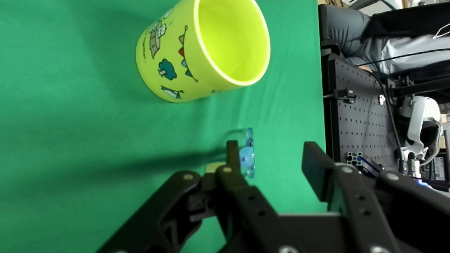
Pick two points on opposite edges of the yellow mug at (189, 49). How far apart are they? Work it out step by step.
Physical span ≈ 12.3 cm
Edges: (136, 63), (267, 29)
Apparent span = sqrt((267 - 136)^2 + (63 - 29)^2) = 135 px
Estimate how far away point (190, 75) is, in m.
0.202
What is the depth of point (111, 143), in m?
0.220
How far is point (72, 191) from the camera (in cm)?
19.7
